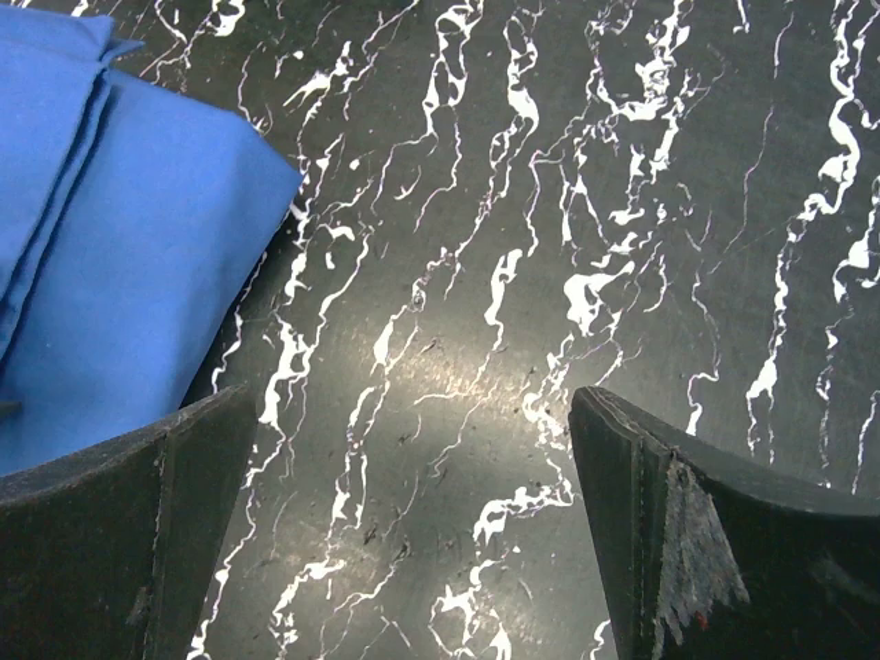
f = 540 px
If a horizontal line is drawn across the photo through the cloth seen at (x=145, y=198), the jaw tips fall below it.
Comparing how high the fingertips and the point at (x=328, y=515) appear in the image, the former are higher.
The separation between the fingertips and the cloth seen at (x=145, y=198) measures 21.1 cm.
